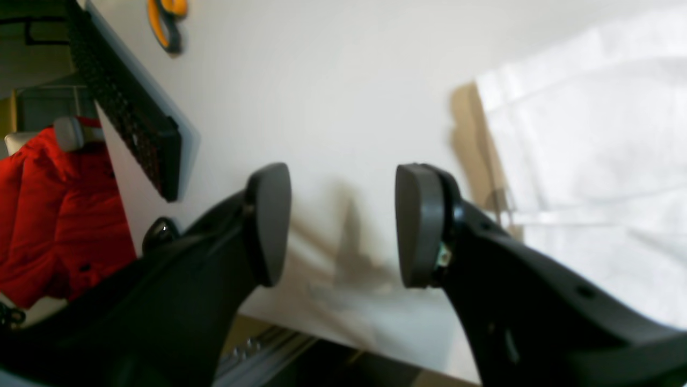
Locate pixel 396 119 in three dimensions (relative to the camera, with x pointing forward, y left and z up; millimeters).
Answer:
(200, -32, 53)

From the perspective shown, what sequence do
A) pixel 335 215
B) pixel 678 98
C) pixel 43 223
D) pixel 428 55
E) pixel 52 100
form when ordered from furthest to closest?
pixel 52 100 → pixel 43 223 → pixel 335 215 → pixel 428 55 → pixel 678 98

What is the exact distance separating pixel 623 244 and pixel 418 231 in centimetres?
12.3

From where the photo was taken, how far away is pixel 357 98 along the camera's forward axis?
215 mm

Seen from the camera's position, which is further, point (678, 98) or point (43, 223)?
point (43, 223)

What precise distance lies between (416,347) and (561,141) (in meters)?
0.17

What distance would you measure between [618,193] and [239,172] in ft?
1.03

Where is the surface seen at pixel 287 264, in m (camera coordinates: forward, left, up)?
(0.306, 0.065, -0.071)

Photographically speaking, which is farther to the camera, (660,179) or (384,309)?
(384,309)

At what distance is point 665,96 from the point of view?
0.399 ft

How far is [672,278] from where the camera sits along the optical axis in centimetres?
13.1

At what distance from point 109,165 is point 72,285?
1.300ft

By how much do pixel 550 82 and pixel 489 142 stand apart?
0.04 m

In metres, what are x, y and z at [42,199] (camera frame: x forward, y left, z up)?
(0.854, 0.915, -0.008)

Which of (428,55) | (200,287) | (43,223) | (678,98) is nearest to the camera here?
(200,287)

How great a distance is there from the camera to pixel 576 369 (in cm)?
4.4

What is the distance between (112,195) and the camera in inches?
36.65

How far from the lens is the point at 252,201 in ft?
0.30

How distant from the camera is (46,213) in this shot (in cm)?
86.3

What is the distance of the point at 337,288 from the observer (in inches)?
10.56

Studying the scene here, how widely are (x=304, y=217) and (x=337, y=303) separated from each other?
0.09m

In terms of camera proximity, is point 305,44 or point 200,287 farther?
point 305,44

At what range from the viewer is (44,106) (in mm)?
2233
